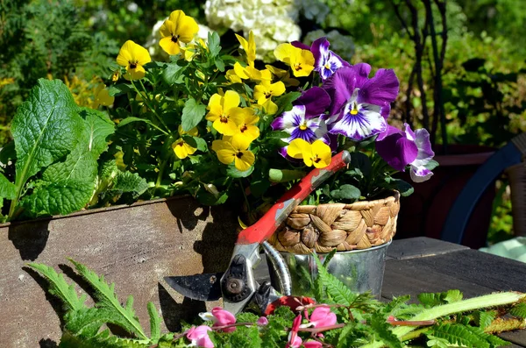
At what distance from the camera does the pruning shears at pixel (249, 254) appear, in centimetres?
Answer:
Roughly 84.3 centimetres from the viewpoint.
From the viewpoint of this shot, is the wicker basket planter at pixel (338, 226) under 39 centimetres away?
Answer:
no
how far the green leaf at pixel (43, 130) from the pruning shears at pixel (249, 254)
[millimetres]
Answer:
Best guess: 209 millimetres.
